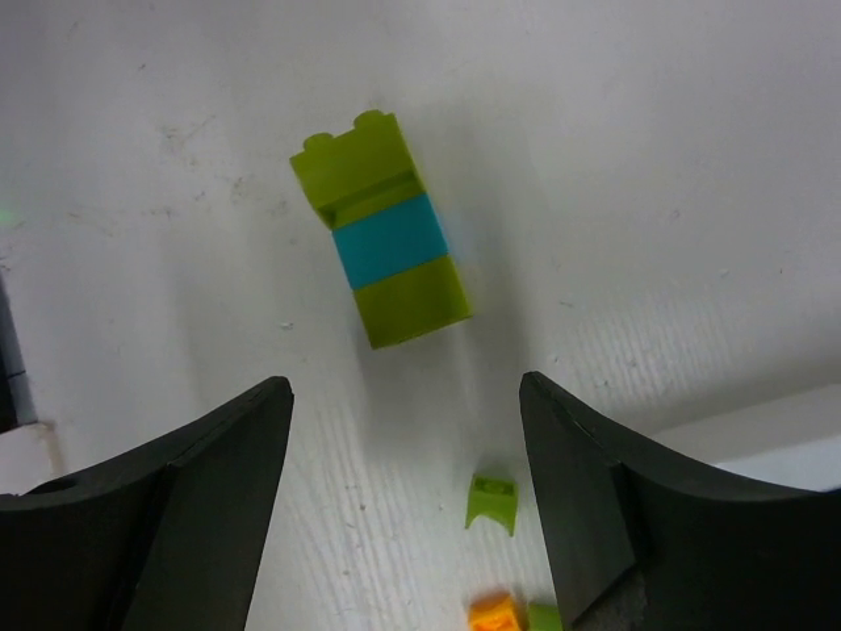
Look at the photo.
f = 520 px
Operator: How wide is the lime brick located at (418, 301) where the fingers would close on it? Round it.
Robot: 2cm
Operator: Measure the width of the green-and-teal lego located at (360, 180) from the image. Round it.
Robot: 3cm
Operator: How long is the lime brick located at (418, 301) in reality? Round it.
Robot: 3cm
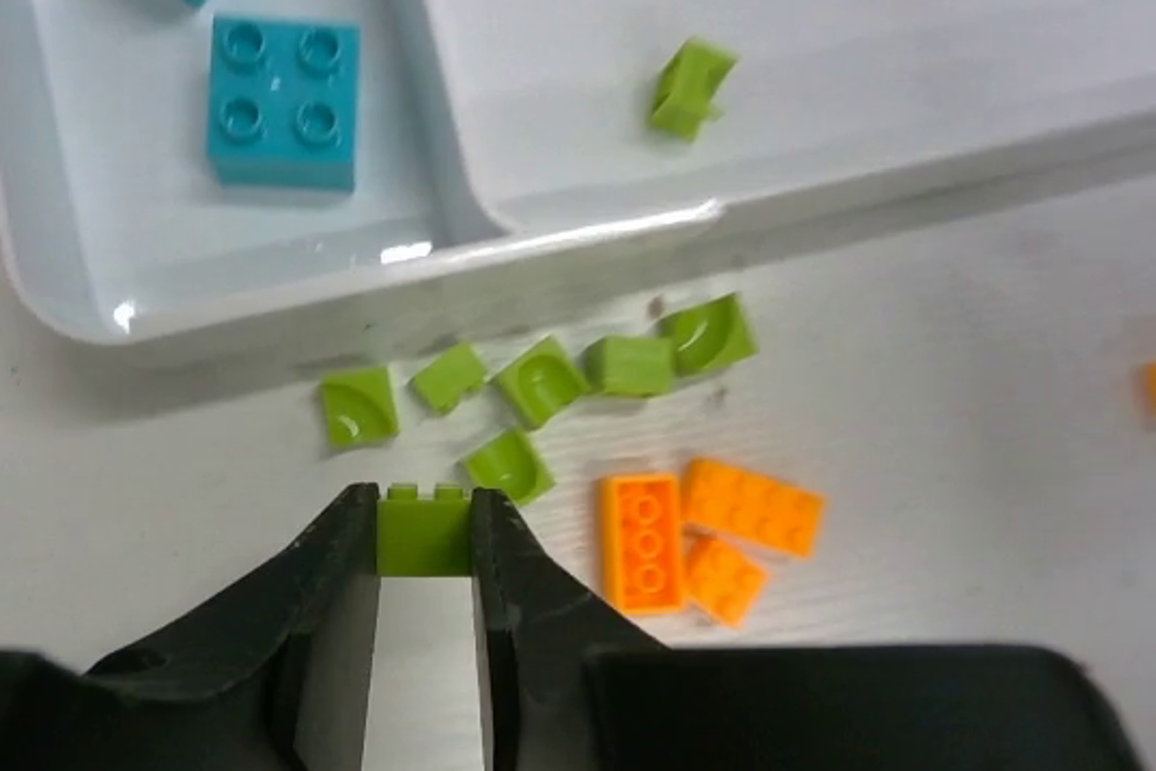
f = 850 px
Operator: How wide is the orange elbow brick located at (722, 580) where the fingers would close on it? Round it.
Robot: 2cm
Operator: Measure the width of the orange lego located at (642, 530) from the image. Round it.
Robot: 2cm
Operator: How long is the orange lego located at (642, 530) in reality? Round it.
Robot: 3cm
